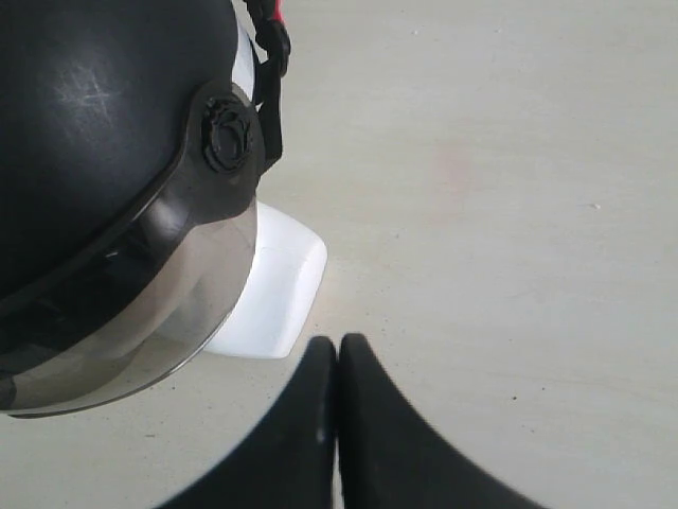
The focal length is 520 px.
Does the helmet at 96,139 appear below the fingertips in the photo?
No.

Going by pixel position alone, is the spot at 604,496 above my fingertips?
No.

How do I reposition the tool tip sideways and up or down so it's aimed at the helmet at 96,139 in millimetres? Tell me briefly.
About 83 millimeters to the left and 38 millimeters up.

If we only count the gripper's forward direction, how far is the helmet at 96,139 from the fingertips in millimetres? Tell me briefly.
Approx. 85 millimeters.

